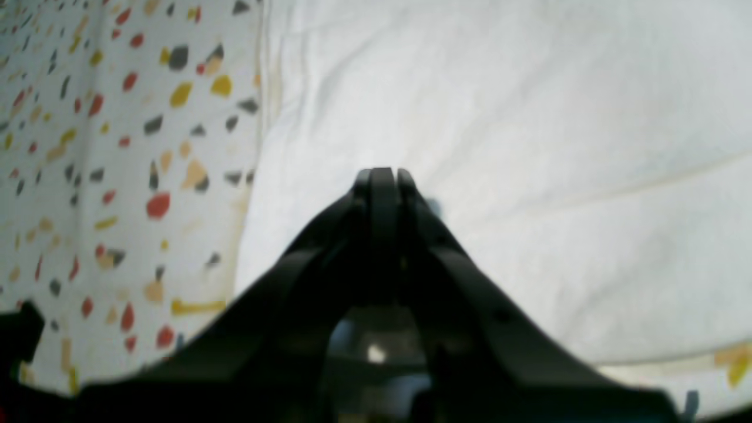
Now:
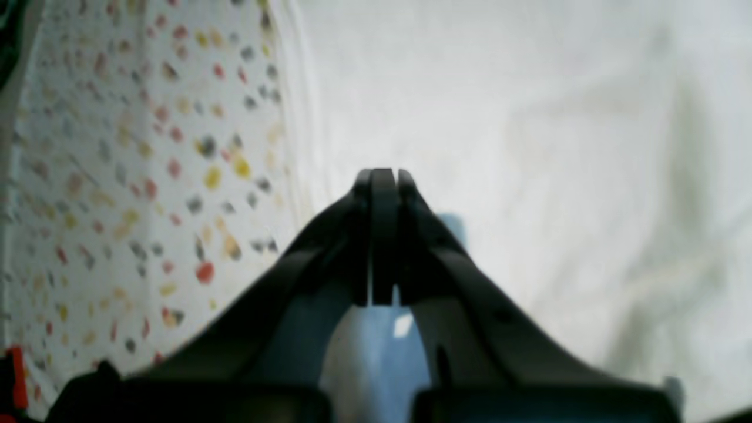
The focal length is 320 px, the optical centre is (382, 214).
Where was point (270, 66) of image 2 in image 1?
out of view
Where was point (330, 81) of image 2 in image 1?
out of view
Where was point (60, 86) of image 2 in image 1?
out of view
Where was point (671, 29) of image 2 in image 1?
out of view
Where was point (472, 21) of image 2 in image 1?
out of view
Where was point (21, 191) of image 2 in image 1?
out of view
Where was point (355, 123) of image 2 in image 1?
out of view
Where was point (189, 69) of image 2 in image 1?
out of view
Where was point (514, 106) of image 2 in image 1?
out of view
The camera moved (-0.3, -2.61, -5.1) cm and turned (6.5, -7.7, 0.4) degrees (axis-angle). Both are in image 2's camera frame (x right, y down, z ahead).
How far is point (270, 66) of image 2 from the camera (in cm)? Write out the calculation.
Same point in image 1: out of view, so can't triangulate
Depth ~ 20.7 cm
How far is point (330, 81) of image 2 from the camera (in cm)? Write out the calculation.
Same point in image 1: out of view, so can't triangulate
Depth ~ 18.7 cm
